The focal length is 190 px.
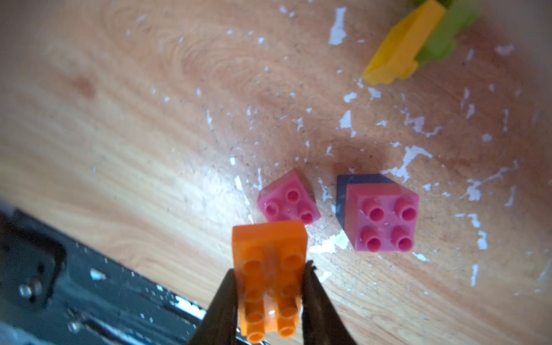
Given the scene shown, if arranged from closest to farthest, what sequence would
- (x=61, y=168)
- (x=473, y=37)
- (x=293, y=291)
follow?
(x=293, y=291) < (x=473, y=37) < (x=61, y=168)

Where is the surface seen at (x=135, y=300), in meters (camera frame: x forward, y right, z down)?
(0.173, -0.121, 0.110)

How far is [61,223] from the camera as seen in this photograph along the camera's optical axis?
0.158 m

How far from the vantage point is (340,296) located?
161mm

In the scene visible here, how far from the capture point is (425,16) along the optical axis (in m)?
0.089

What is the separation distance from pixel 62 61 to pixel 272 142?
15.0cm

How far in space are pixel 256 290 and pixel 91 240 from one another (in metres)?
0.161

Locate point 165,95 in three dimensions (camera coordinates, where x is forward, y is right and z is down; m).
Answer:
(0.132, -0.072, -0.046)

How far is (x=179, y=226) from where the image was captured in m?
0.153

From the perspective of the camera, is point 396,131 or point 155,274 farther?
point 155,274

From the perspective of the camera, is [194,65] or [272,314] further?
[194,65]

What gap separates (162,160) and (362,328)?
0.686ft

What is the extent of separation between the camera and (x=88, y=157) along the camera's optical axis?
5.68 inches

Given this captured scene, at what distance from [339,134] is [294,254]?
0.280 ft

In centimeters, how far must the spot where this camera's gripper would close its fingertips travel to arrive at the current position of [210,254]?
8.2

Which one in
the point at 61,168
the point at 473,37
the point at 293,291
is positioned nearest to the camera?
the point at 293,291

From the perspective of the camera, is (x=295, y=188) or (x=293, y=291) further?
(x=295, y=188)

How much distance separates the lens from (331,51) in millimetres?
122

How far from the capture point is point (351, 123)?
131 mm

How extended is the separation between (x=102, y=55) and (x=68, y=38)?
0.023 metres

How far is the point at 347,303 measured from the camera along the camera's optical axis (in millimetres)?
162

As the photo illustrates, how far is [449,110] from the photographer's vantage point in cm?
12.6

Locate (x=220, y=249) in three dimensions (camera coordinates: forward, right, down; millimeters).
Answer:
(156, -41, 61)

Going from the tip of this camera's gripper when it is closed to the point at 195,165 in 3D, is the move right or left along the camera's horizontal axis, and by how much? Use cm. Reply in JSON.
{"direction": "left", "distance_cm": 5.6}

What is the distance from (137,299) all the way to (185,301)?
44 mm

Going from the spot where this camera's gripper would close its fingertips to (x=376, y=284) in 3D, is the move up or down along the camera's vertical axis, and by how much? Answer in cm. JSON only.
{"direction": "down", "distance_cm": 3.7}

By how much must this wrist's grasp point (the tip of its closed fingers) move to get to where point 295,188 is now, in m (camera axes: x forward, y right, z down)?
(0.024, 0.015, -0.040)
